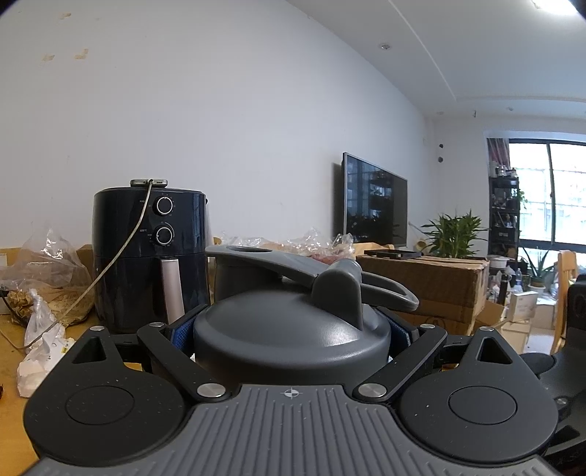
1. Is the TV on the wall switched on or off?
Switched off
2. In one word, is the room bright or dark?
Bright
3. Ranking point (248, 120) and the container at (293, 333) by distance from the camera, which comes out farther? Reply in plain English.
Ranking point (248, 120) and the container at (293, 333) by depth, the farther comes out as point (248, 120).
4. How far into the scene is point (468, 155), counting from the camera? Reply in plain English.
Measured from the camera, point (468, 155) is 2.63 m away.
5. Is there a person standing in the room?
No, nobody is visible in the room.
